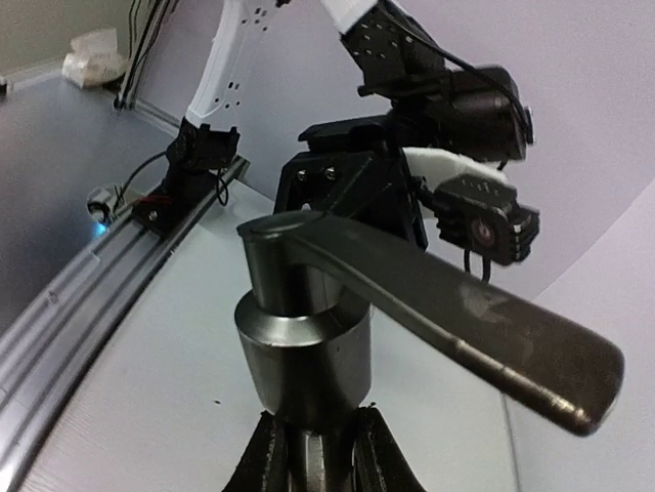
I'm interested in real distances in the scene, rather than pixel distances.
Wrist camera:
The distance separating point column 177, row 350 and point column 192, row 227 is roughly 8.8 inches.
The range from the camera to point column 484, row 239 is 6.4 inches.
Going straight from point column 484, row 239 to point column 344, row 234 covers 5.0 inches.
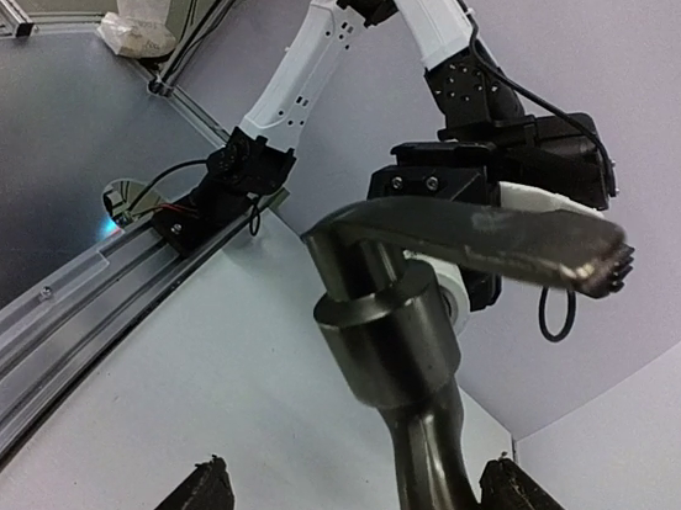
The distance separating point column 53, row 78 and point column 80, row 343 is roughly 17.7 inches.
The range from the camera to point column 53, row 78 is 20.5 inches.
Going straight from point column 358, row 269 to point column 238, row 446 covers 15.1 inches.
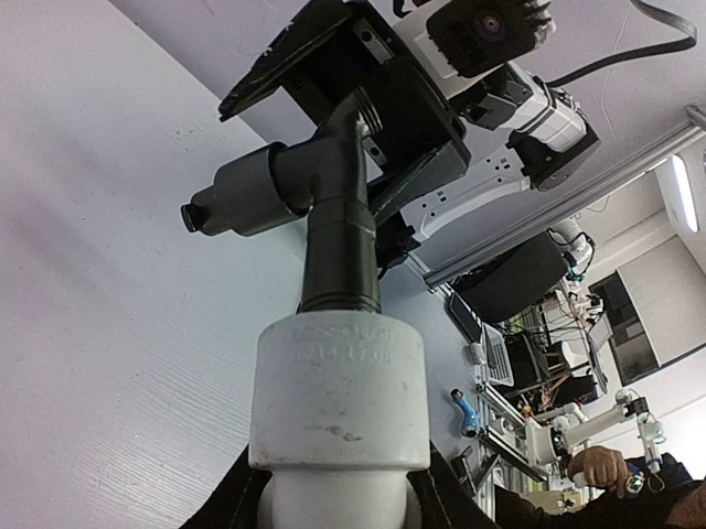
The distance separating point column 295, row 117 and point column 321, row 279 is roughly 25.4 inches.
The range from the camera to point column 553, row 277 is 60.5 inches.
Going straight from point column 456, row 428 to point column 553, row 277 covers 45.6 inches.
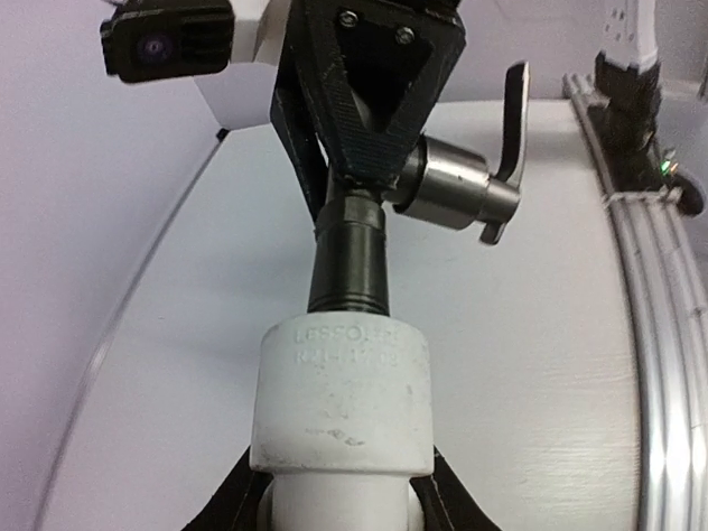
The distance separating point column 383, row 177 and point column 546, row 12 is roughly 24.3 inches.
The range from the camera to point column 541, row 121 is 21.4 inches.
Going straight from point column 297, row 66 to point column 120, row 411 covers 20.4 inches.
